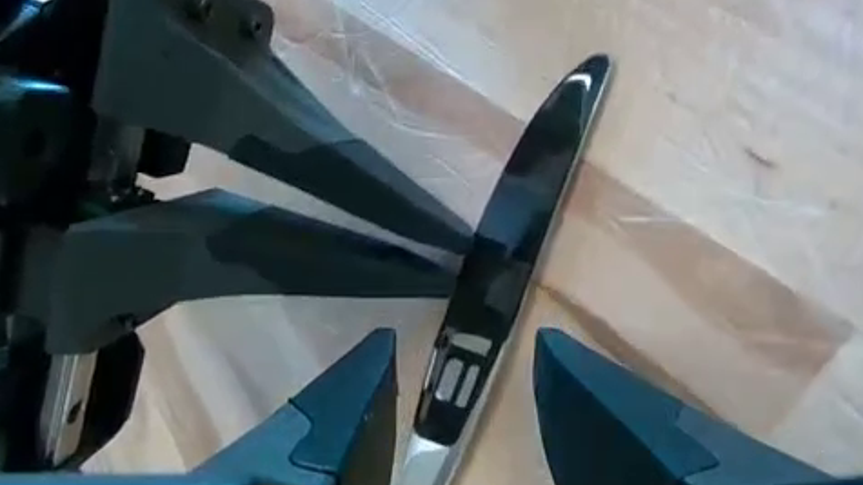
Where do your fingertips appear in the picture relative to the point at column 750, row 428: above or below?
above
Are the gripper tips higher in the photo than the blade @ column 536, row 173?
no
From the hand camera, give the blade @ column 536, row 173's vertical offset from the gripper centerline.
up 32 millimetres
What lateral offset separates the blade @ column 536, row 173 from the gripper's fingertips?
right 10 millimetres
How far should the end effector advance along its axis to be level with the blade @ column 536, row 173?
8 millimetres
